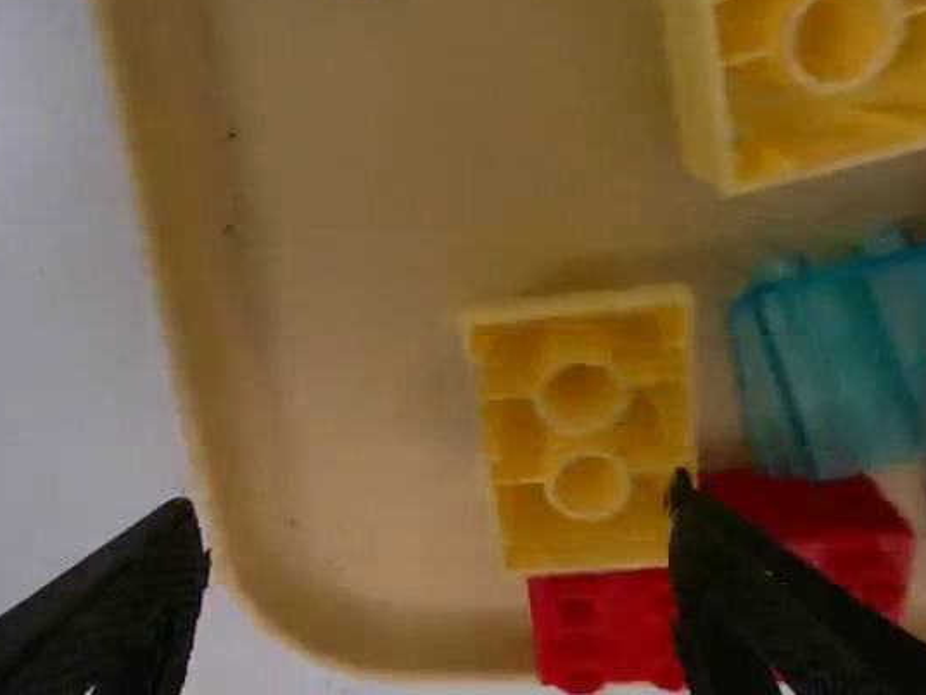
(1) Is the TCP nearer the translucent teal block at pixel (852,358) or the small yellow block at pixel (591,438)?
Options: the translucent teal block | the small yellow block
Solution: the small yellow block
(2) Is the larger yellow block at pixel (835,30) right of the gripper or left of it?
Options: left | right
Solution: right
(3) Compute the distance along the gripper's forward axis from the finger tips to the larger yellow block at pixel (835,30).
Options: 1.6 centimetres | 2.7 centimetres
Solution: 1.6 centimetres
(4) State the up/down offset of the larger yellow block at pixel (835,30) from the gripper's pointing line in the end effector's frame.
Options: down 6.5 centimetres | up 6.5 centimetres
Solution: up 6.5 centimetres
